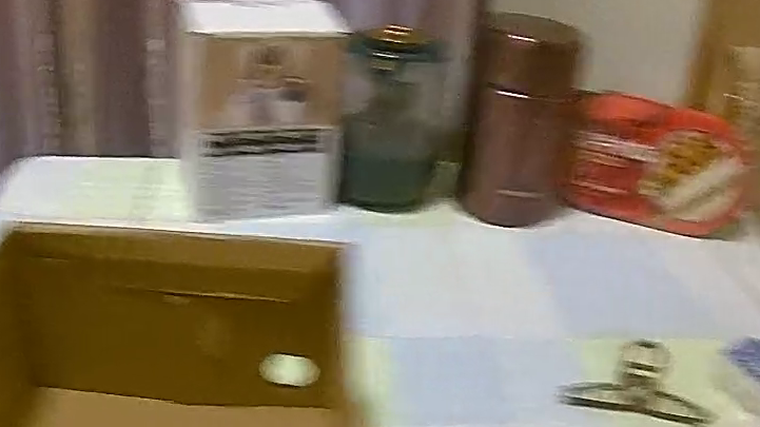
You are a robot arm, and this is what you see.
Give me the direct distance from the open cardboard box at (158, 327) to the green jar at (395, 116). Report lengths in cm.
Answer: 34.3
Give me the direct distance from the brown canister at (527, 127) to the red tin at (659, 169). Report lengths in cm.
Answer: 16.4
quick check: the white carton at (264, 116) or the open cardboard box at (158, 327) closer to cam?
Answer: open cardboard box
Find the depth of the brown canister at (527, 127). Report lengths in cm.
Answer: 73.4
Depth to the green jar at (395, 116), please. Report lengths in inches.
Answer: 28.7
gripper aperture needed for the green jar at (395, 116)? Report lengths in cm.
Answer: 8.9
